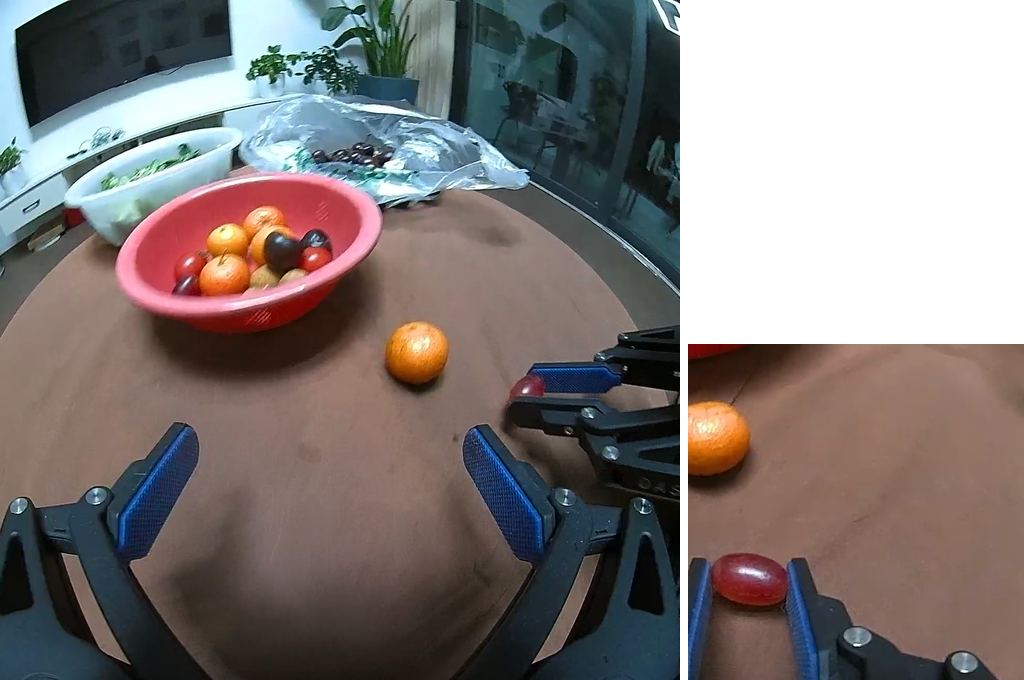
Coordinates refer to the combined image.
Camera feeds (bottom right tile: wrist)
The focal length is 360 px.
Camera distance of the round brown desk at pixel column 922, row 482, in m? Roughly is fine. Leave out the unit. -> 0.17
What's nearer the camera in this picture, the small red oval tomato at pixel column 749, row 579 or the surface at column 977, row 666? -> surface at column 977, row 666
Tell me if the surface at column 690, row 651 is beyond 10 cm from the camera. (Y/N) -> N
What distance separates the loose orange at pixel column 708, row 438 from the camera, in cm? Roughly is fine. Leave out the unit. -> 13
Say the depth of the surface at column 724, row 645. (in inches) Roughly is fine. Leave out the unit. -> 5
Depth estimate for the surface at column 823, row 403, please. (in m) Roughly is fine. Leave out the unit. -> 0.19
